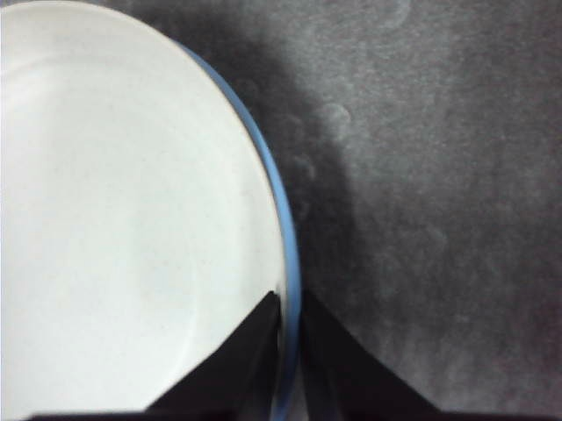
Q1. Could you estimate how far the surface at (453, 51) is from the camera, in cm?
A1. 12.8 cm

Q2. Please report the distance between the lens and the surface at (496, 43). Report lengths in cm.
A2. 12.4 cm

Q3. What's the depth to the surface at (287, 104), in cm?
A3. 14.7 cm

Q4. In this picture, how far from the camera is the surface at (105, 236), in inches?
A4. 6.4 in

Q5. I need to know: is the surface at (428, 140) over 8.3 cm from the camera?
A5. yes

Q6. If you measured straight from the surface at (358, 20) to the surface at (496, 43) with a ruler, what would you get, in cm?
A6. 4.6 cm

